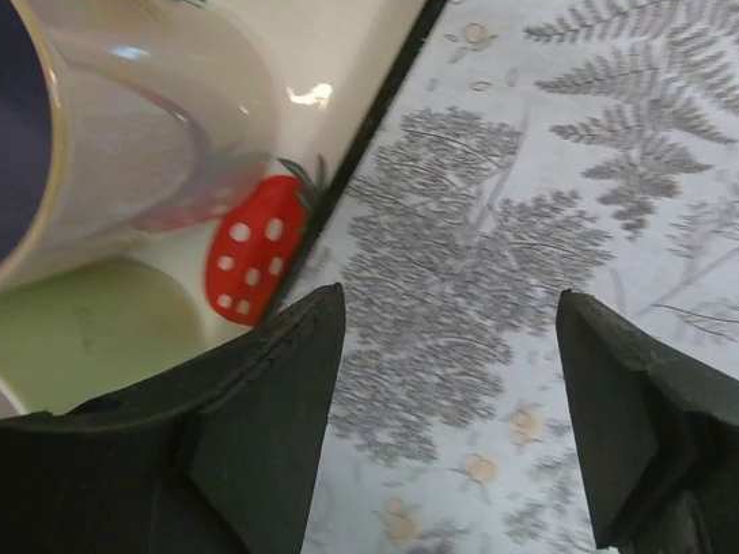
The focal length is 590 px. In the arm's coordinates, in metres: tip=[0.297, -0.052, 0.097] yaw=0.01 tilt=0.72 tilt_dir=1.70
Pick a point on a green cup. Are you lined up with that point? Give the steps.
Green cup: at (12, 356)
Where the gripper would land if lowered vertically: (474, 246)
Gap right in the image: about -0.110 m
Gap up in the image: about -0.013 m
Image right, in the arm's axes = (cos(yaw), sin(yaw)) = (cos(0.01), sin(0.01)) = (1.000, 0.010)
Image up, in the arm's axes = (-sin(yaw), cos(yaw)) = (-0.010, 1.000)
Move = gap right * image right + gap up * image up = -0.110 * (1.000, 0.010) + (-0.013) * (-0.010, 1.000) = (-0.110, -0.014) m
New position = tip + move = (0.297, -0.052) + (-0.110, -0.014) = (0.187, -0.066) m
Length of the move = sqrt((-0.110)^2 + (-0.014)^2) = 0.111 m
Lined up (within 0.02 m)? 0.111 >= 0.02, so no
